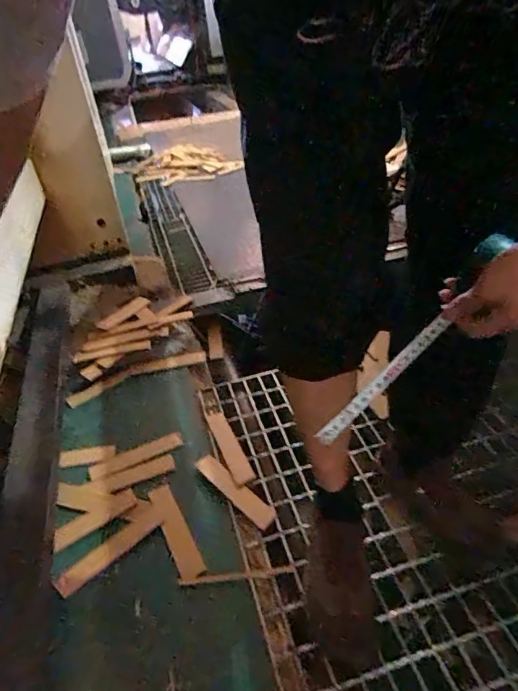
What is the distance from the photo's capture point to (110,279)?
1.352m

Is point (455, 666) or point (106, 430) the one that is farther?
point (106, 430)

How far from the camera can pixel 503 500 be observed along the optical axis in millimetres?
735

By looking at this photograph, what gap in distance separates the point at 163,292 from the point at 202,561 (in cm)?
84.7

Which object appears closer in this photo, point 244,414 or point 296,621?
point 296,621

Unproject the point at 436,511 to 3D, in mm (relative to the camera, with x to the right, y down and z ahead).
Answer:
(295, 274, 772)

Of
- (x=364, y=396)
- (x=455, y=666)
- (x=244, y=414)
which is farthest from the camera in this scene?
(x=244, y=414)

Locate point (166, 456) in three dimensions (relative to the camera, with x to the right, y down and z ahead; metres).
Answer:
(-0.184, 0.221, 0.927)

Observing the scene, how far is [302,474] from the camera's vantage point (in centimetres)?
85.4

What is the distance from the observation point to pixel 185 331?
1269 millimetres

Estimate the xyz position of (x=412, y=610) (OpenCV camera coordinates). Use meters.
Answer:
(0.223, 0.386, 0.677)

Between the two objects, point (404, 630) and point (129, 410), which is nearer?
point (404, 630)

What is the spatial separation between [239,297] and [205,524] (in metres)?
0.703

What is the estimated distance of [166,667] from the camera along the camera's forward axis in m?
0.646

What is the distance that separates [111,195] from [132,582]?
1.051m

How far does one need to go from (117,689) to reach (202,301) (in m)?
0.961

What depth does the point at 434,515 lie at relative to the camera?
76.7cm

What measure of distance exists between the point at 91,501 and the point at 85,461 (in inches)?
4.06

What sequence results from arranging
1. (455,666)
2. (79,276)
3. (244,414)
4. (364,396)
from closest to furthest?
(364,396) < (455,666) < (244,414) < (79,276)

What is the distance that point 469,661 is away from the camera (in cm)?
61.8

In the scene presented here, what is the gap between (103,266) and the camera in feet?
4.393

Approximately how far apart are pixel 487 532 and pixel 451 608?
127 mm

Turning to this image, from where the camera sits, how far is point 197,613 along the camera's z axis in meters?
0.698
